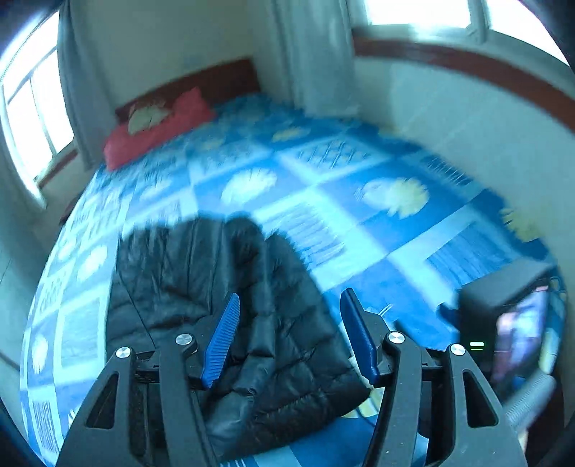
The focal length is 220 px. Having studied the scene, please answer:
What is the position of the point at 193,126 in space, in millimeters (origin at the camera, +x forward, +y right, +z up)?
(1120, -595, 698)

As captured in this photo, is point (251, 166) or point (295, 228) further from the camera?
point (251, 166)

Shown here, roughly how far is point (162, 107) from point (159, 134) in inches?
9.34

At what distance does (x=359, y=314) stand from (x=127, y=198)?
0.836m

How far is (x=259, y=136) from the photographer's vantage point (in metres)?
0.726

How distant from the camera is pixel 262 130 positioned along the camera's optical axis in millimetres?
773

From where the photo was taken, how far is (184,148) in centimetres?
84.0

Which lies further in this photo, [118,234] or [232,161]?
[232,161]

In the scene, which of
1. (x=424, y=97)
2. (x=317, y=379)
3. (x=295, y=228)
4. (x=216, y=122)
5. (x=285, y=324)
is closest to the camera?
(x=317, y=379)

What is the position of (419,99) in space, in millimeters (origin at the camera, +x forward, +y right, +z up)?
(461, 376, 411)

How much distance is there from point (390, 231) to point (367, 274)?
0.294 feet

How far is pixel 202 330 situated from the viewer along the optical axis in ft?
0.261

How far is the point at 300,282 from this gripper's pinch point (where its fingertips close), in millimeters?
150

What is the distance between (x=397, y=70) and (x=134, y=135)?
1.459 meters

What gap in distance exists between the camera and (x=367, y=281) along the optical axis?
10.79 inches

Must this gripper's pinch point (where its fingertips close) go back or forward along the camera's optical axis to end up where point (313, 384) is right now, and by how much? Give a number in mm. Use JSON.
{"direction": "forward", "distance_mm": 63}

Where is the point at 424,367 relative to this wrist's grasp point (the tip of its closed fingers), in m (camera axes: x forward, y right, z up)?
(-0.073, 0.047, -0.010)

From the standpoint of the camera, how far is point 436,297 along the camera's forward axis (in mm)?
235

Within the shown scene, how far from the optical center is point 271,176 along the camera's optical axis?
497 millimetres

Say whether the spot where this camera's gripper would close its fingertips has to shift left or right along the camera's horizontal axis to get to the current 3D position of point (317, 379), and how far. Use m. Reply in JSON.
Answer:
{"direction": "right", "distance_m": 0.028}

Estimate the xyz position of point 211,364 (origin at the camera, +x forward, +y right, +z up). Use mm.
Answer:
(67, -29, -45)

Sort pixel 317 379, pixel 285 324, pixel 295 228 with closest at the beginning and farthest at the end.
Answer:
1. pixel 317 379
2. pixel 285 324
3. pixel 295 228

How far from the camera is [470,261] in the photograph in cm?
25.4

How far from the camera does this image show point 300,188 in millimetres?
441

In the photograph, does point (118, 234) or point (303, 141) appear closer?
point (118, 234)

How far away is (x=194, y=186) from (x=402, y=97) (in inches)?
26.42

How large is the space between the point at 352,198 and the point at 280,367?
12.17 inches
